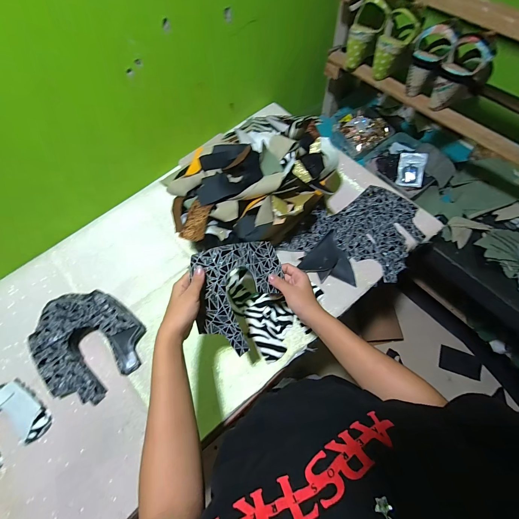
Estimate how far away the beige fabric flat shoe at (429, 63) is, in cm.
63.1
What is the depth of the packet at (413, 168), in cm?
80.9
